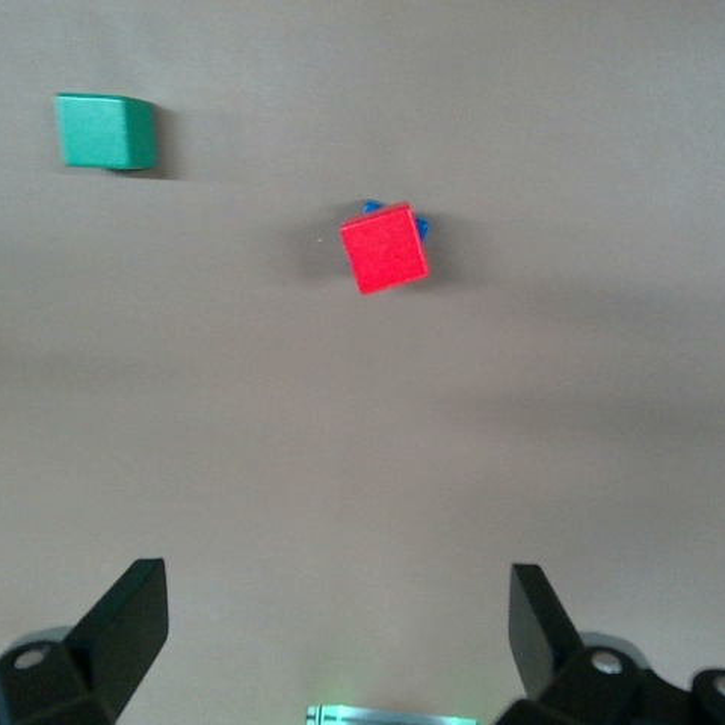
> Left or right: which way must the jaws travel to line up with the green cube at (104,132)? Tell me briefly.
Left, no doubt.
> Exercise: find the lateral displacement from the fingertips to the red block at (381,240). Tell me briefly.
I'd say 1.2 cm to the right.
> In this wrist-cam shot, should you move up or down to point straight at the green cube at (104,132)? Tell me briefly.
Needs to go up.
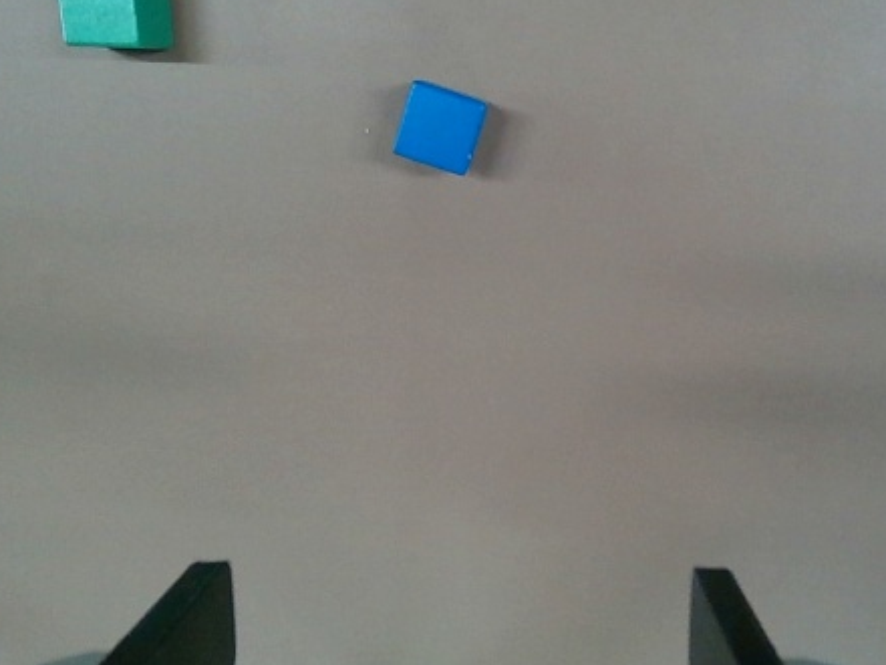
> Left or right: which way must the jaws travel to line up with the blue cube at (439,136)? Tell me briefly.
Left, no doubt.
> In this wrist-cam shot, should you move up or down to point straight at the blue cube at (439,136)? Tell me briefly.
Needs to go up.
